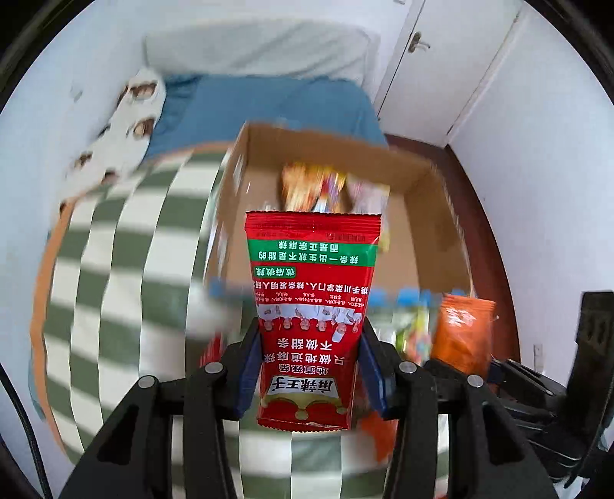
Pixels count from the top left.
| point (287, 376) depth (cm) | 9.5 |
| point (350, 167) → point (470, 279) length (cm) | 25.8 |
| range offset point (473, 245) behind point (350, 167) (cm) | 105.4 |
